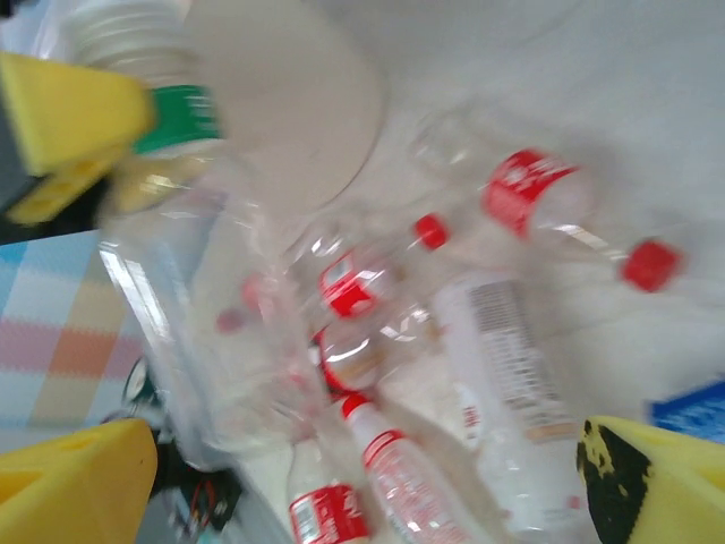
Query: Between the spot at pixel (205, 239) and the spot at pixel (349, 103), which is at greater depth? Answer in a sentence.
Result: The spot at pixel (349, 103) is deeper.
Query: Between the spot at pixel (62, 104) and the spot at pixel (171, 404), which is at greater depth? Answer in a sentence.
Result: The spot at pixel (171, 404) is deeper.
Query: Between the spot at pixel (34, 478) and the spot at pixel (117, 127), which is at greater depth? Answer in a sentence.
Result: The spot at pixel (117, 127) is deeper.
